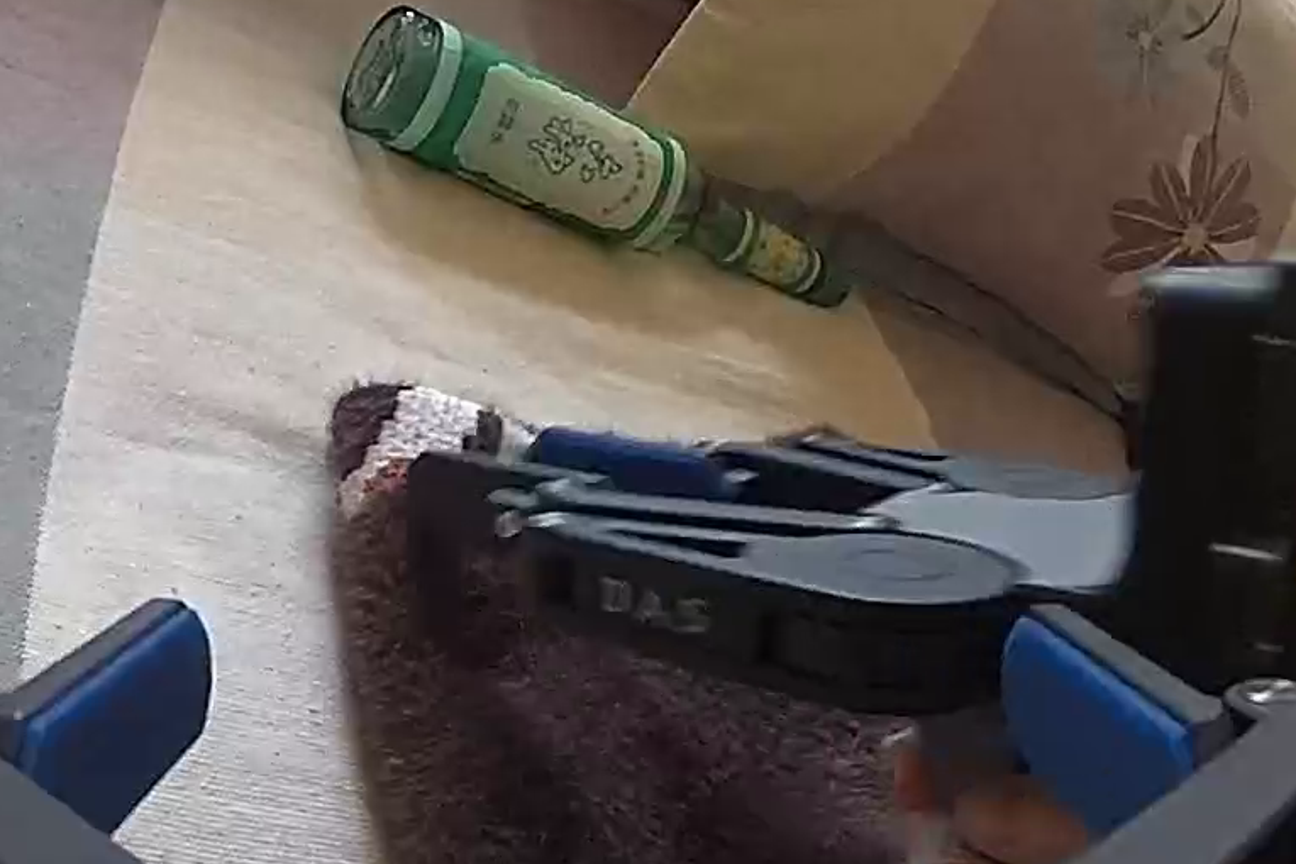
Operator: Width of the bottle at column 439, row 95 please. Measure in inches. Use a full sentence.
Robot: The real-world width of the bottle at column 439, row 95 is close to 1.8 in.
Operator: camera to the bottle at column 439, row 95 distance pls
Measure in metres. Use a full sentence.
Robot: In this image, the depth of the bottle at column 439, row 95 is roughly 0.433 m.
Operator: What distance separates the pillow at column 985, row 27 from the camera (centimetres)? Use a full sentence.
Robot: Seen from the camera, the pillow at column 985, row 27 lies at a depth of 54.5 cm.
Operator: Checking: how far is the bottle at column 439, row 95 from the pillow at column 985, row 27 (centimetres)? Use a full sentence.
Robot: Taking depth into account, the bottle at column 439, row 95 and the pillow at column 985, row 27 are 26.1 cm apart.
